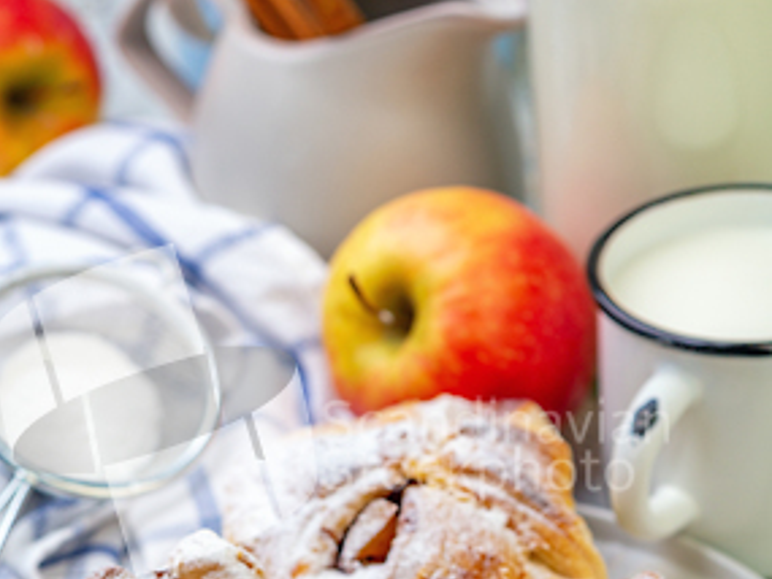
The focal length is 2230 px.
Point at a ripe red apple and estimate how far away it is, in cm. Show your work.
Location: (459, 304)
Edge pixels: (326, 293), (594, 317)
Apparent size = √((594 − 326)² + (317 − 293)²) = 269 px
Actual size ≈ 7.8 cm
Distance from the camera = focal length × actual size / apparent size = 2230 × 7.8 / 269 = 64.7 cm
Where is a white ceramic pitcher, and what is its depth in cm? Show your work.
Location: (342, 96)
Edge pixels: (169, 101), (505, 85)
Apparent size = √((505 − 169)² + (101 − 85)²) = 336 px
Actual size ≈ 10.6 cm
Distance from the camera = focal length × actual size / apparent size = 2230 × 10.6 / 336 = 70.4 cm
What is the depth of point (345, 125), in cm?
69.6
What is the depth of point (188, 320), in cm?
66.7
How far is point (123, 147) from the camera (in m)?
0.76
